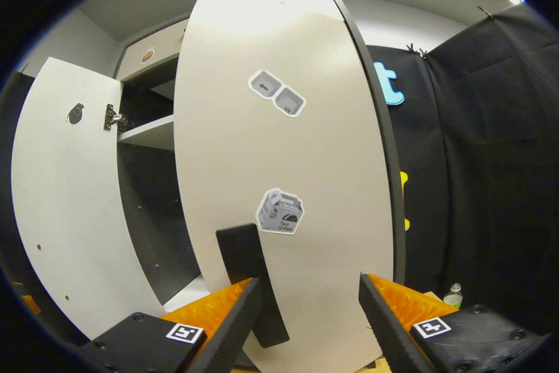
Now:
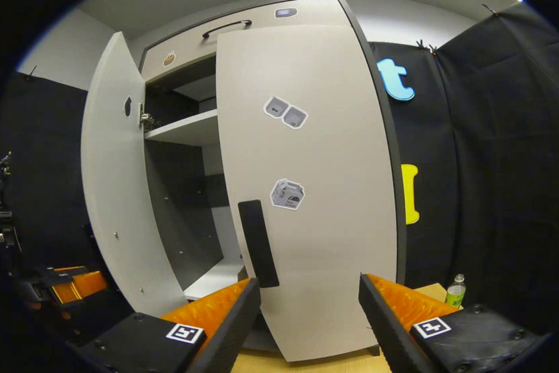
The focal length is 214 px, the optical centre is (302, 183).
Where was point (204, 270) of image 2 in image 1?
[182, 285]
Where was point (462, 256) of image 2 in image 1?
[454, 263]
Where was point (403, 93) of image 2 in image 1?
[393, 97]
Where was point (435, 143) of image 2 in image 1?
[425, 149]
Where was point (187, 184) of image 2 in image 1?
[162, 192]
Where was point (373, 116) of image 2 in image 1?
[368, 111]
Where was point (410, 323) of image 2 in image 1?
on the gripper
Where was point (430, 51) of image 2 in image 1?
[420, 55]
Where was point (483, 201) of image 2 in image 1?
[475, 207]
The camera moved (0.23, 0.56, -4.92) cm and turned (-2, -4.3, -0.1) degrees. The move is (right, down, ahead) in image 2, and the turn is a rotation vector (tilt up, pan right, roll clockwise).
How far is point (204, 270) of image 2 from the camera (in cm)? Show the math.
Match in image 1: (182, 285)
Lens distortion: too large to triangulate
Estimated depth ≈ 53.9 cm
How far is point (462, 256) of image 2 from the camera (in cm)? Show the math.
Match in image 1: (454, 263)
Lens distortion: too large to triangulate
Estimated depth ≈ 87.1 cm
